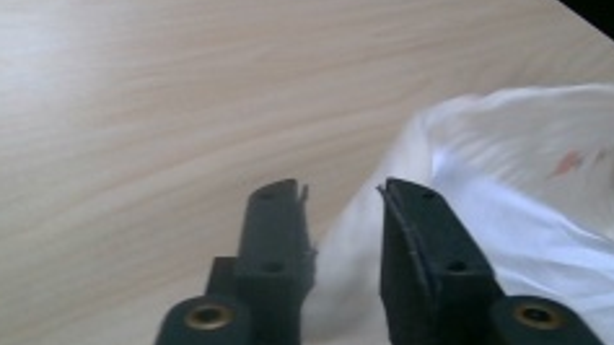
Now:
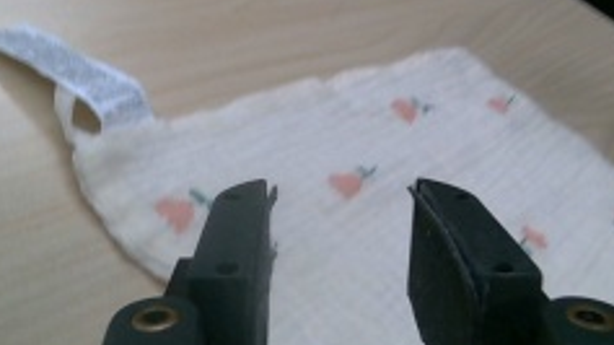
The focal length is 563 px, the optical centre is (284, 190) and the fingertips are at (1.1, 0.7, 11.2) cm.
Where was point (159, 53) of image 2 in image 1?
[178, 112]
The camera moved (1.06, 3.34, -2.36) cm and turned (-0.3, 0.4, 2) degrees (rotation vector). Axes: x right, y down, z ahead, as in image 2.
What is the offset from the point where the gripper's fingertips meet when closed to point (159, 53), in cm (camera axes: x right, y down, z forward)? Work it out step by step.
In image 1: (178, 112)
Lens distortion: small
With the camera's turn undone = (178, 112) rotated by (0.3, -0.4, -2) degrees = (171, 113)
Disparity in y = 113 - 53 = 60 px
Pixels from centre = 113 - 190 = -77 px
Depth = (focal length * move down - pixels from centre * move ahead) / disparity = (563 * 3.34 - (-77) * (-2.36)) / 60 = (1880.42 - 181.72) / 60 = 1698.7 / 60 = 28.3 cm
Right of the camera = (x - centre x) * depth / focal length = (159 - 284) * 28.3 / 563 = -6.3 cm
Down from the camera = (y - centre y) * depth / focal length = (53 - 190) * 28.3 / 563 = -6.9 cm
From the fingertips = (right, down, depth) - fingertips = (-6.3, -6.9, 28.3) - (1.1, 0.7, 11.2) = (-7.4, -7.6, 17.1) cm
If I closed now, would that point be between the fingertips? no
